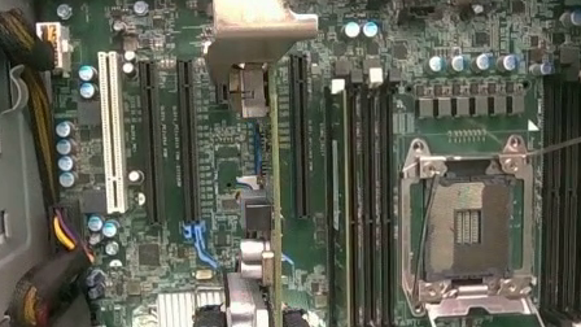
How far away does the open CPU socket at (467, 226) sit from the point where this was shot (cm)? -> It's roughly 28.9 centimeters from the lens.
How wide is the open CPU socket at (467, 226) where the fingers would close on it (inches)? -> Around 3.0 inches across.
